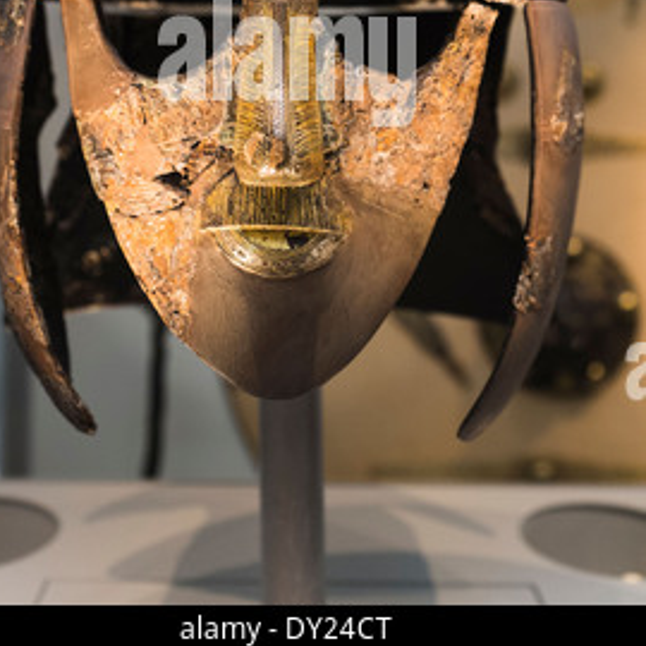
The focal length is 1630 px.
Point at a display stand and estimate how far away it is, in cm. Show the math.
Pixel: (293, 501)
Edge pixels: (290, 400), (295, 604)
Span in the image = sqrt((295 - 290)^2 + (604 - 400)^2) = 204 px
Real span ≈ 8.4 cm
Depth = focal length * real span / span in the image = 1630 * 8.4 / 204 = 67.1 cm
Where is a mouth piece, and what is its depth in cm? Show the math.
Pixel: (276, 228)
Edge pixels: (204, 218), (348, 233)
Span in the image = sqrt((348 - 204)^2 + (233 - 218)^2) = 145 px
Real span ≈ 4.9 cm
Depth = focal length * real span / span in the image = 1630 * 4.9 / 145 = 55.1 cm
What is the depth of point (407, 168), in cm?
57.4
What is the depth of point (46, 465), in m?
0.925
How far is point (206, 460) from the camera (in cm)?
95.8
